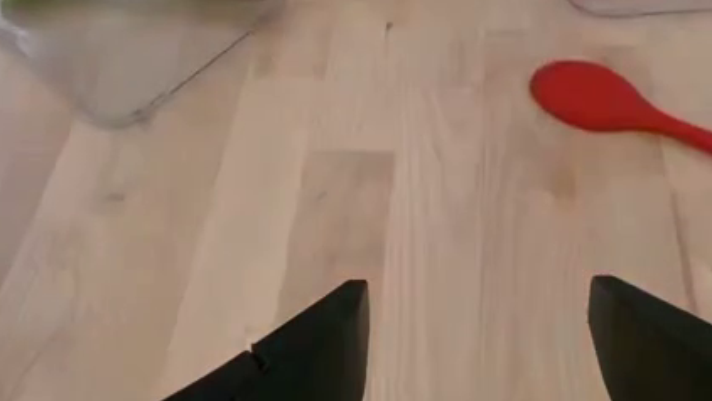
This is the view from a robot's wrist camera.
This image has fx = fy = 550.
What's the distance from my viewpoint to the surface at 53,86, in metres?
0.35 metres or so.
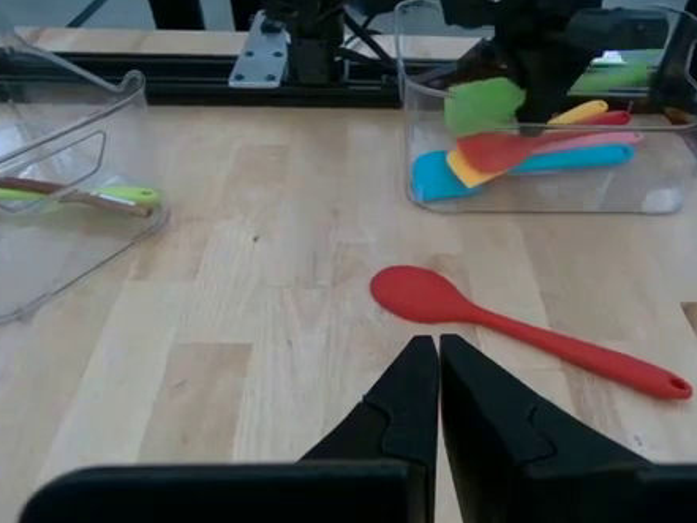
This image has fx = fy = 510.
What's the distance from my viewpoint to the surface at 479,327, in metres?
0.32 metres or so.
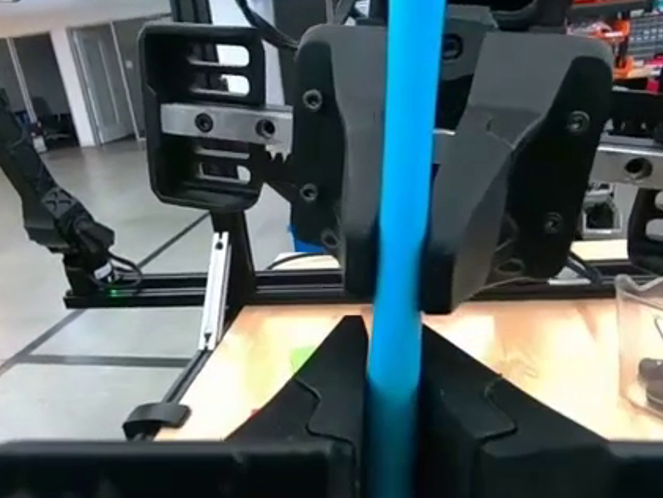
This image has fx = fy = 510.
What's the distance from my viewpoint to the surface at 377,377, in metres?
0.08 metres or so.
